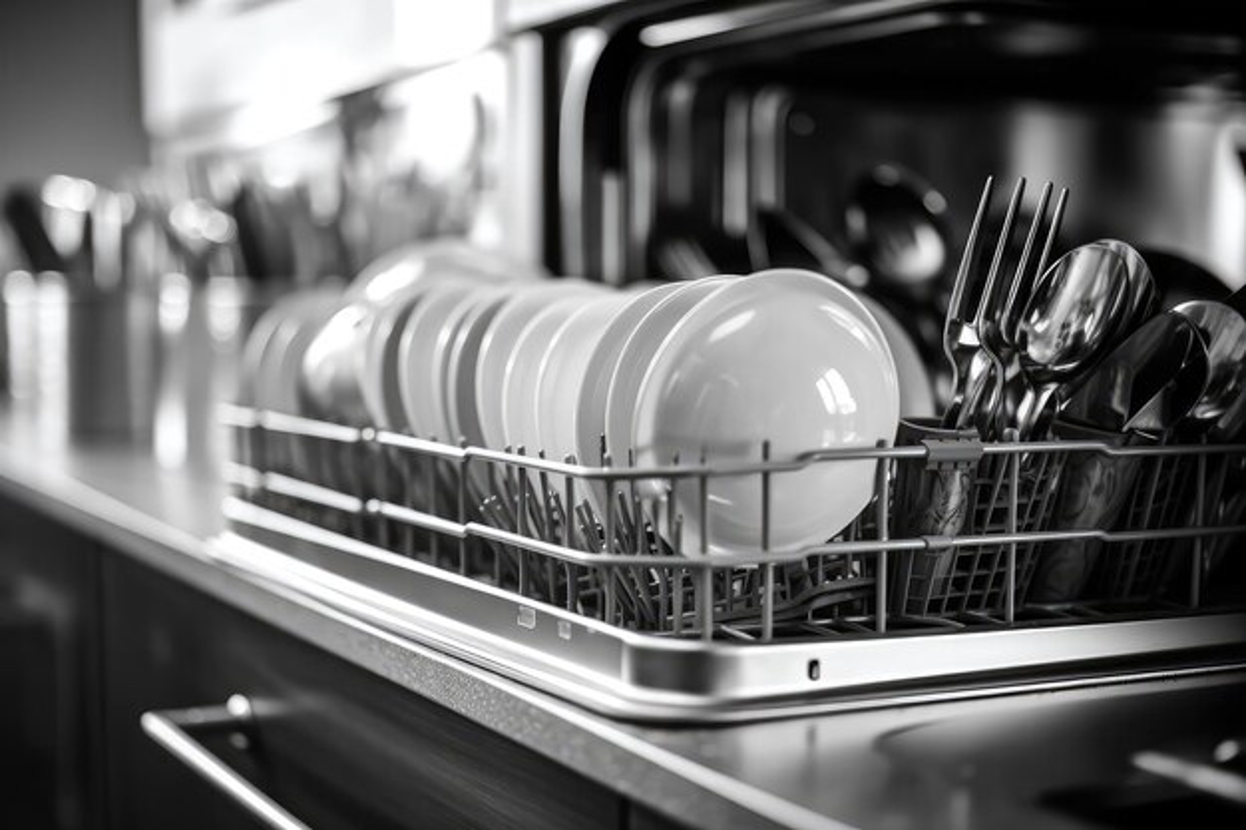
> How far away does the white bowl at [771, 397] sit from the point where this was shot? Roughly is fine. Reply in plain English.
The distance from the camera to the white bowl at [771, 397] is 4 ft.
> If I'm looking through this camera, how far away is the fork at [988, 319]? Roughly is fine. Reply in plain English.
In this image, the depth of the fork at [988, 319] is roughly 4 ft.
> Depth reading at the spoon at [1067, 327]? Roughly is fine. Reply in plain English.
The spoon at [1067, 327] lies at roughly 4 ft from the camera.
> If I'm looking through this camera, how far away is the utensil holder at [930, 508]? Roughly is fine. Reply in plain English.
The estimated depth of the utensil holder at [930, 508] from the camera is 4 ft.
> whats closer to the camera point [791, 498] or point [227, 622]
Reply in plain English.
Point [791, 498] and point [227, 622] differ in depth, and the closer of them is point [791, 498].
